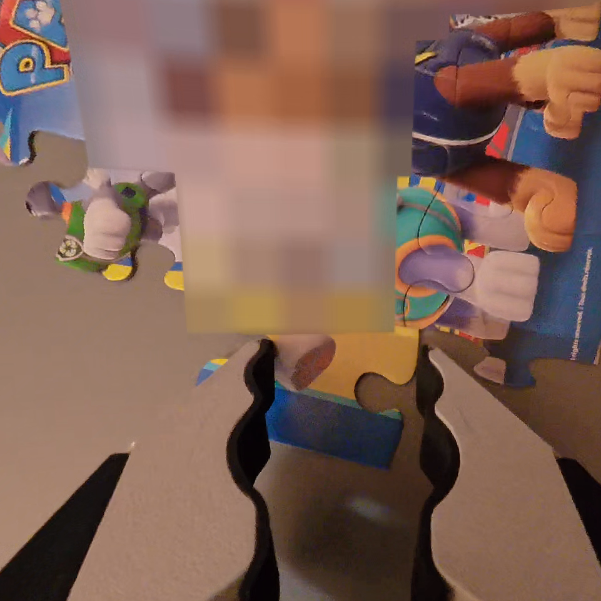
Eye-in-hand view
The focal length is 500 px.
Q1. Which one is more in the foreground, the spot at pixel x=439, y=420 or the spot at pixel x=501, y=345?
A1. The spot at pixel x=439, y=420

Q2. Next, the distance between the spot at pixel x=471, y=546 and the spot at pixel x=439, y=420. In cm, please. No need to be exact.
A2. Roughly 3 centimeters

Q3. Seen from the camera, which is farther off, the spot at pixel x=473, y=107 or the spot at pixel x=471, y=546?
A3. The spot at pixel x=473, y=107

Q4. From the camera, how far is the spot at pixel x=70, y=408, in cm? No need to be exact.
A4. Roughly 16 centimeters

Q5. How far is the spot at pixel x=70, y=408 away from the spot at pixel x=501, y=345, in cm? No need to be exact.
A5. Roughly 13 centimeters

